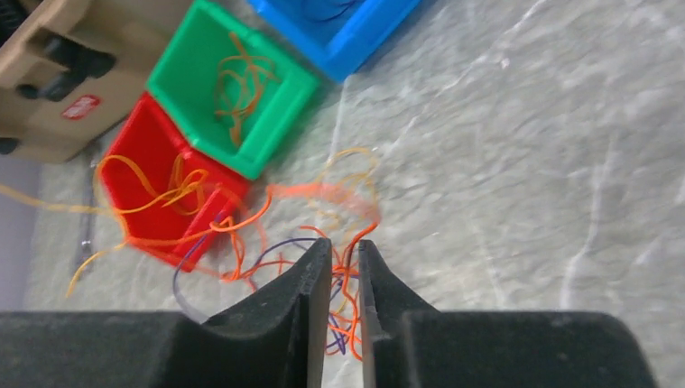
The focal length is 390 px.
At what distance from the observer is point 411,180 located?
13.17 inches

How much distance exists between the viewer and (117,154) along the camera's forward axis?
481mm

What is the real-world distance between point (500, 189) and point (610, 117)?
0.09 meters

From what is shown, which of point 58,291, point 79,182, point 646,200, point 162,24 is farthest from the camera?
point 79,182

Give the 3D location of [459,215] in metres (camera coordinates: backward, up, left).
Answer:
(-0.304, -0.017, -0.092)

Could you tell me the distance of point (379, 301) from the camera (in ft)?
0.28

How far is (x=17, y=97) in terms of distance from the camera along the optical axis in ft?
1.73

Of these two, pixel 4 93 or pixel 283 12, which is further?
pixel 4 93

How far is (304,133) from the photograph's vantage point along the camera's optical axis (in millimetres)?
415

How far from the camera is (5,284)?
719 mm

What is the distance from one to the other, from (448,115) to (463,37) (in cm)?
7.1

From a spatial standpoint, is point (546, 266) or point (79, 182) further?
point (79, 182)

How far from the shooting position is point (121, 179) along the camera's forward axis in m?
0.49

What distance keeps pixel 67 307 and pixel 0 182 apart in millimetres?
330

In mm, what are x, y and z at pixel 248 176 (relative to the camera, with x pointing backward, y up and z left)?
(-401, 18, 95)

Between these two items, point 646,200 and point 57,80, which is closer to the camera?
point 646,200

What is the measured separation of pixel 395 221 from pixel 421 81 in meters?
0.13

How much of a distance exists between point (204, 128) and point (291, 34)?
0.511ft

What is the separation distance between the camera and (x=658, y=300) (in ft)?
0.74

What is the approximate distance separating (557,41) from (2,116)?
2.250ft

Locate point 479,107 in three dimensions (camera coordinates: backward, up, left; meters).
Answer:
(-0.314, 0.070, -0.112)

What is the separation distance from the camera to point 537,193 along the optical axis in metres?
0.28

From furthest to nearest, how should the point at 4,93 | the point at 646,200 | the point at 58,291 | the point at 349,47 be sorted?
the point at 58,291
the point at 4,93
the point at 349,47
the point at 646,200
